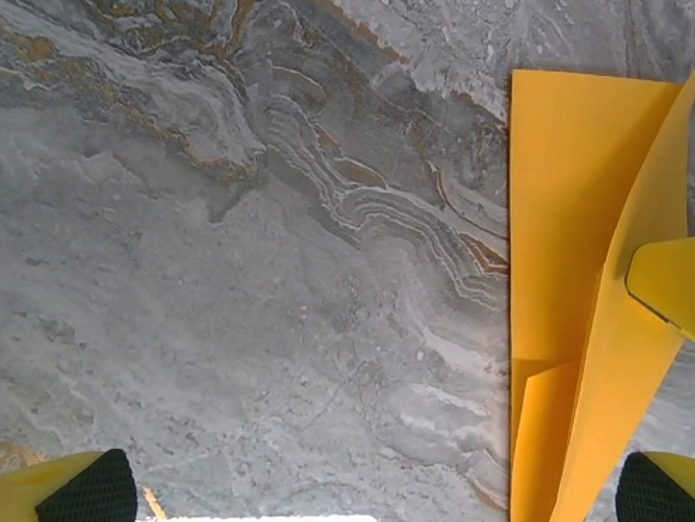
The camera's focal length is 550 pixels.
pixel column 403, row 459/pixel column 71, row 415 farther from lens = pixel column 403, row 459
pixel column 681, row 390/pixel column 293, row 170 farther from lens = pixel column 681, row 390
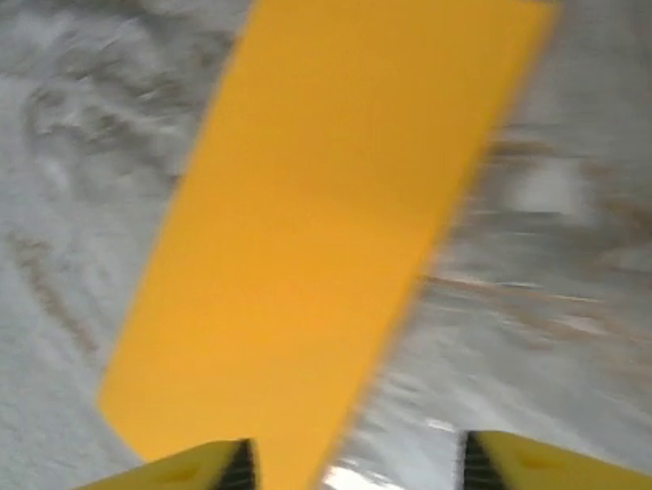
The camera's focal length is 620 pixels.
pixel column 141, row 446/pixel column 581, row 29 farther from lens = pixel column 141, row 446
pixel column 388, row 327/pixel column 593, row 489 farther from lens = pixel column 388, row 327
